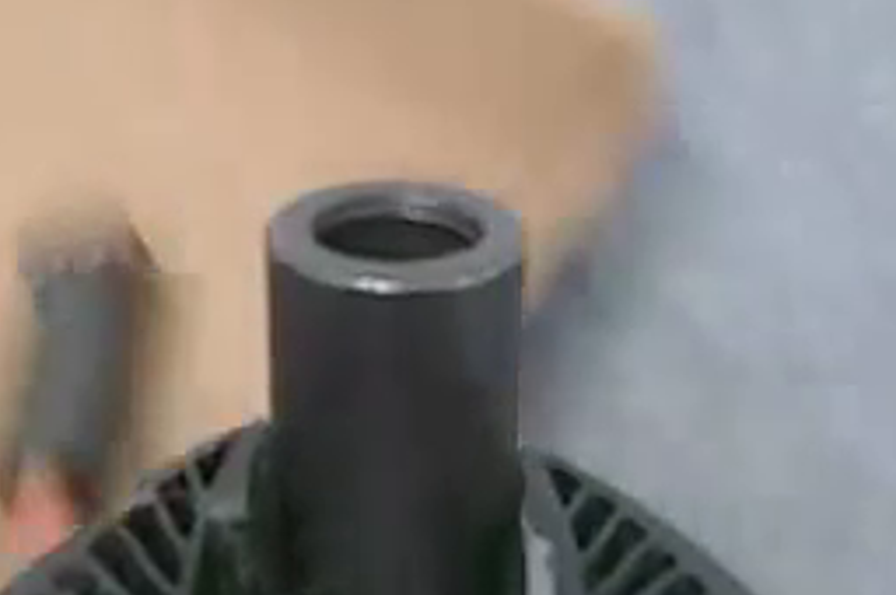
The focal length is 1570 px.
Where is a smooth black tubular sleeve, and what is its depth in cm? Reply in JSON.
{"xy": [393, 369], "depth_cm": 11.0}
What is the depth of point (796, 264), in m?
0.323
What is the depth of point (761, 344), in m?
0.305
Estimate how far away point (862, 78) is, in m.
0.371
